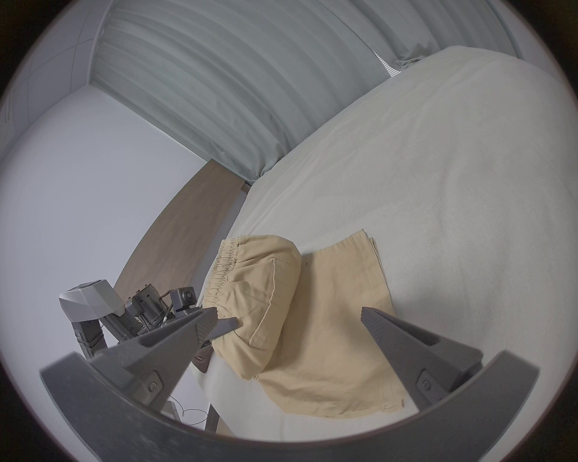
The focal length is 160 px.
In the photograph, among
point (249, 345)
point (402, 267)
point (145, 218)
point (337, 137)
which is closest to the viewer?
point (249, 345)

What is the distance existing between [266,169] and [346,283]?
1.287 metres

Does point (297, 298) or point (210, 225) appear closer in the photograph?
point (297, 298)

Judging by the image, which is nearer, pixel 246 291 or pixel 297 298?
pixel 246 291

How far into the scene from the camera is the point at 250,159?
4.204ft

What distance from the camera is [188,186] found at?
106.6 centimetres

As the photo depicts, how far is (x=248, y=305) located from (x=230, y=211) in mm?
1184

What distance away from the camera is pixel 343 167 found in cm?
43.1

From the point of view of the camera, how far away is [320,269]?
0.950 ft

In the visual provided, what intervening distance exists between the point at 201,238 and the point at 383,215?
108.3cm

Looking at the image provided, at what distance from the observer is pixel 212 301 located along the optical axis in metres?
0.178

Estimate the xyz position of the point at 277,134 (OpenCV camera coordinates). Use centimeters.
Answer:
(-8.1, -74.1, 107.5)

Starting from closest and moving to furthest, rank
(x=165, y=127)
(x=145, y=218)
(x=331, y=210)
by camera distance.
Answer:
(x=331, y=210) → (x=145, y=218) → (x=165, y=127)

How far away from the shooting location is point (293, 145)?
1.132 m

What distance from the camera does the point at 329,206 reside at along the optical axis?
0.380 m

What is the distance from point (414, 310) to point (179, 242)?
1142mm

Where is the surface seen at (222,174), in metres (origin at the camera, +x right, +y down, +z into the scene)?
(-0.600, -0.523, 1.309)

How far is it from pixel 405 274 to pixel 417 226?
0.238 ft

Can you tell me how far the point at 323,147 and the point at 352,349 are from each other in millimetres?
722

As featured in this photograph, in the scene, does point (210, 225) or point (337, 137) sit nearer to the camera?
point (337, 137)

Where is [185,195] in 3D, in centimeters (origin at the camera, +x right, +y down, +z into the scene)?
(-77.0, -27.1, 102.8)

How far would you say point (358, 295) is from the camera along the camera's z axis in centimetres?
20.8

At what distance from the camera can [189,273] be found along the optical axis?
0.868 m
